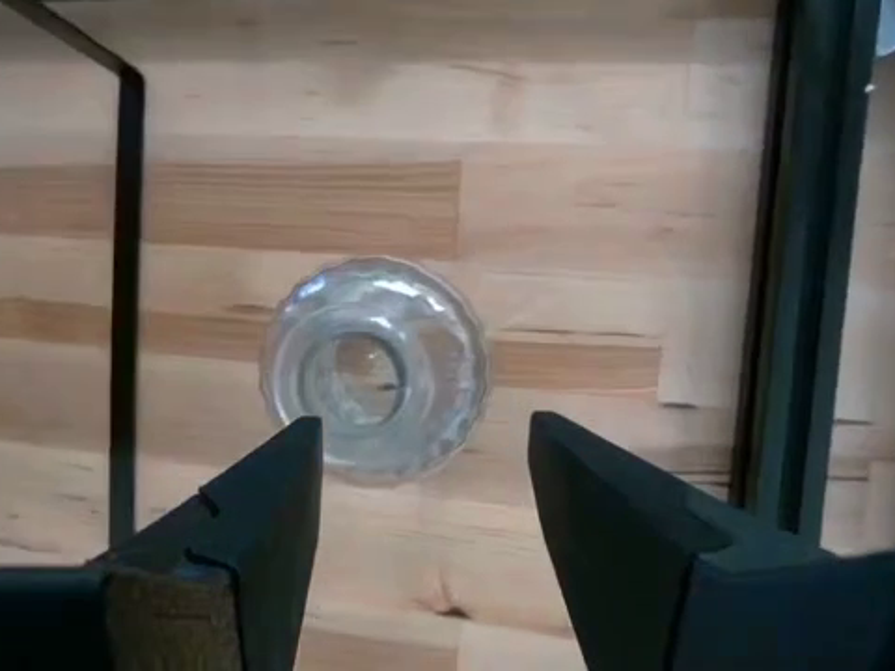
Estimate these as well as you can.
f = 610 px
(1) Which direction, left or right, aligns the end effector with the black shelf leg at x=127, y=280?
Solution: Left, that's it.
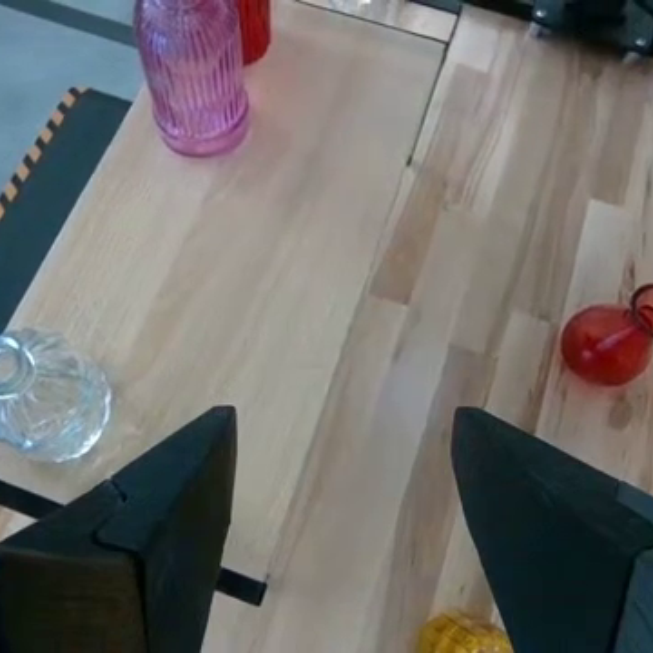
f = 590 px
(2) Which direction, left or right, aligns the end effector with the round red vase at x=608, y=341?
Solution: Right, that's it.
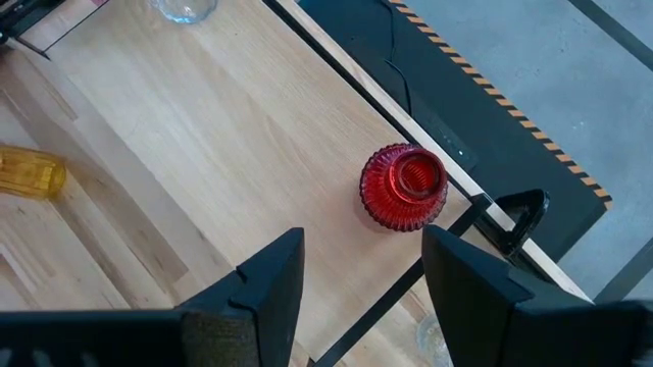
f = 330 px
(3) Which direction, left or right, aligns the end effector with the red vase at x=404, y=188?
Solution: Right, that's it.
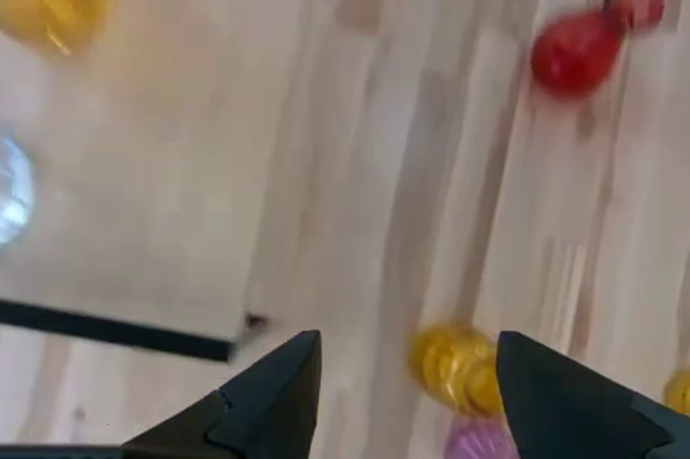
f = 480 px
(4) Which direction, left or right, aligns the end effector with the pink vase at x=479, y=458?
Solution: Right, that's it.
